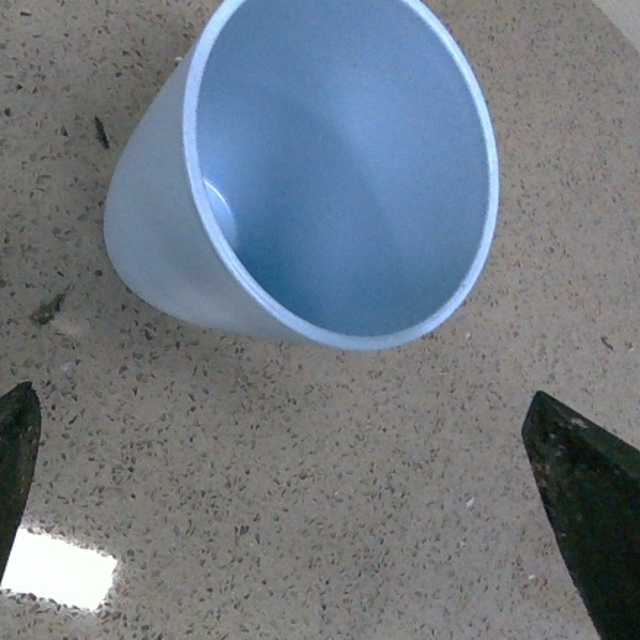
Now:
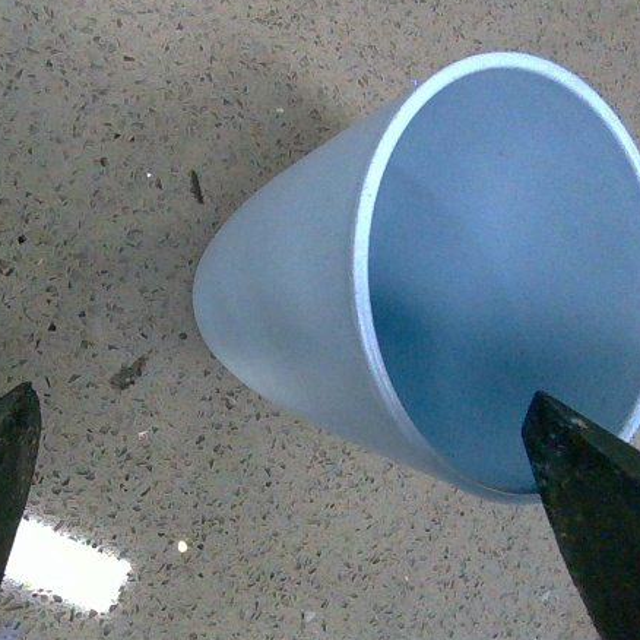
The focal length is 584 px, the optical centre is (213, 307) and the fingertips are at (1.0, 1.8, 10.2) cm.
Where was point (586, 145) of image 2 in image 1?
[420, 50]
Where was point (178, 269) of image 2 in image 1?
[89, 210]
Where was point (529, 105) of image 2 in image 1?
[365, 14]
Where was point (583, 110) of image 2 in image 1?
[409, 15]
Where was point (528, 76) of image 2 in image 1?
out of view
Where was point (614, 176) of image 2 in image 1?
[446, 75]
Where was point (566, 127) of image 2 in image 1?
[400, 34]
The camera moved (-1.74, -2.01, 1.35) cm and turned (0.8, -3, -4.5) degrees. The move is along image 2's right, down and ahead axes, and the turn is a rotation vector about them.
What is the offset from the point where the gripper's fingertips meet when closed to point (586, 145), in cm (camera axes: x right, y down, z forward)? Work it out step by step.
In image 1: (420, 50)
Lens distortion: small
Without the rotation = (420, 50) rotated by (-0.8, 3, 4.5) degrees = (473, 73)
Parallax in x = 473 - 586 = -113 px
Pixels from centre = 473 - 213 = 260 px
Depth = (focal length * move right - pixels from centre * move ahead) / parallax = (584 * (-1.74) - 260 * 1.35) / (-113) = (-1016.16 - 351) / (-113) = -1367.16 / (-113) = 12.1 cm
Right of the camera ≈ 7.9 cm
Down from the camera ≈ -3.4 cm
Offset = (right, down, depth) - fingertips = (7.9, -3.4, 12.1) - (1.0, 1.8, 10.2) = (6.9, -5.2, 1.9) cm
Between the fingers? no
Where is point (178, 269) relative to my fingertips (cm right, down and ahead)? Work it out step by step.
In image 1: (89, 210)
Lens distortion: small
Without the rotation = (89, 210) rotated by (-0.8, 3, 4.5) degrees = (128, 211)
Parallax in y = 211 - 269 = -58 px
Pixels from centre = 211 - 307 = -96 px
Depth = (focal length * move down - pixels from centre * move ahead) / parallax = (584 * (-2.01) - (-96) * 1.35) / (-58) = (-1173.84 - (-129.6)) / (-58) = -1044.24 / (-58) = 18.0 cm
Right of the camera = (x - centre x) * depth / focal length = (178 - 213) * 18.0 / 584 = -1.1 cm
Down from the camera = (y - centre y) * depth / focal length = (269 - 307) * 18.0 / 584 = -1.2 cm
Offset = (right, down, depth) - fingertips = (-1.1, -1.2, 18.0) - (1.0, 1.8, 10.2) = (-2.1, -3.0, 7.8) cm
Between the fingers? no
